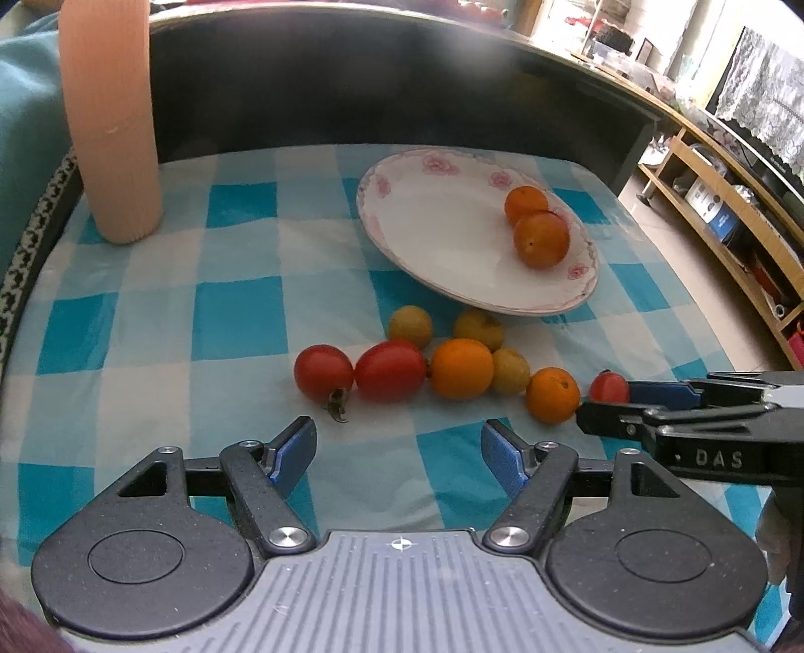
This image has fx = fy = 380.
Which way the round red tomato at pixel (392, 370) moves to reach the orange fruit at pixel (551, 395), left or right in the image: right.
the round red tomato at pixel (392, 370) is the destination; in depth from the camera, the white plate at pixel (431, 207) goes closer
toward the orange fruit at pixel (551, 395), the camera-relative depth direction for the white plate at pixel (431, 207): closer
